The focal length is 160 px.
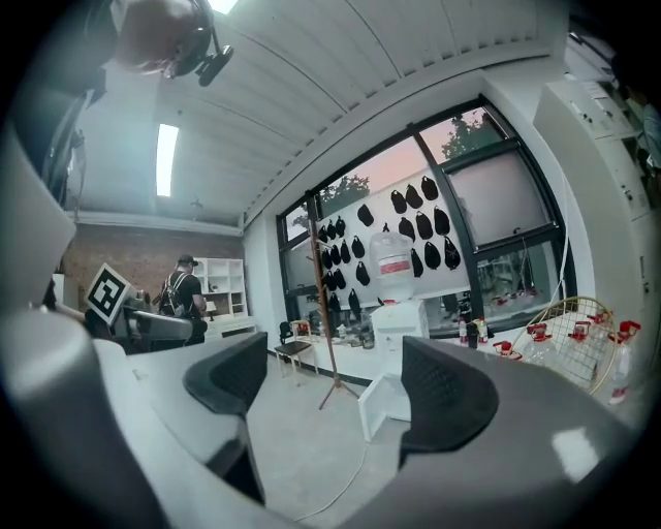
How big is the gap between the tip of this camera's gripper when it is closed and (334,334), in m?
2.063

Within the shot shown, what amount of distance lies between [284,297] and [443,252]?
2399 millimetres

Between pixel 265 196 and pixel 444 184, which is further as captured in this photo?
pixel 265 196

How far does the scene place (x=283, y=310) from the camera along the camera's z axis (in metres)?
2.519

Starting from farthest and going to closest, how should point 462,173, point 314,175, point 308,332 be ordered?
point 308,332, point 314,175, point 462,173

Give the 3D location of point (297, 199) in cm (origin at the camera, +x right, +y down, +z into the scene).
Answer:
(-61.8, -104.2, 249.4)

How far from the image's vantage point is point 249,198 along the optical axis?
8.314ft

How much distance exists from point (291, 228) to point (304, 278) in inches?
36.71

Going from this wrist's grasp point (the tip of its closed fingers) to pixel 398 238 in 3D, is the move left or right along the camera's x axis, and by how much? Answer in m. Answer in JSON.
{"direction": "right", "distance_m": 0.409}

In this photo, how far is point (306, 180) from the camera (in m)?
2.081

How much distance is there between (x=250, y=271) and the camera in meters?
2.977

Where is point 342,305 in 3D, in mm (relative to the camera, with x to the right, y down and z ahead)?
(99, 557, 1942)

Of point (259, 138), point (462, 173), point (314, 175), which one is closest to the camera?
point (462, 173)

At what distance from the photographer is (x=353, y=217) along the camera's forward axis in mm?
1840

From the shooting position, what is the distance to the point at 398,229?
1.504 m

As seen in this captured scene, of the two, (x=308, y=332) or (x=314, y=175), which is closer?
(x=314, y=175)

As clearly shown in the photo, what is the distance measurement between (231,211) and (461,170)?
361.7 cm

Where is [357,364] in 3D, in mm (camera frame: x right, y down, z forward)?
(230, 1018, 1377)

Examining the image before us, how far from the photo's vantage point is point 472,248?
103.1 cm

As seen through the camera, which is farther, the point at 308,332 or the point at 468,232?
the point at 308,332

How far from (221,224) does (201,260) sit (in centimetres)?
82.0

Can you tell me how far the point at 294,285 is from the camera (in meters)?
2.472

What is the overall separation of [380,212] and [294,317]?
2127 millimetres

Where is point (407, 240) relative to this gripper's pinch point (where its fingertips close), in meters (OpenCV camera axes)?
(0.451, -0.184, 0.790)

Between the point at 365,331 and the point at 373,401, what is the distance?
2.421 feet

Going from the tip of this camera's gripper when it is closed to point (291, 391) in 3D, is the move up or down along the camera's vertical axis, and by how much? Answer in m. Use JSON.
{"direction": "down", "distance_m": 1.356}

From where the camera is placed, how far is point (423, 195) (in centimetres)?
131.7
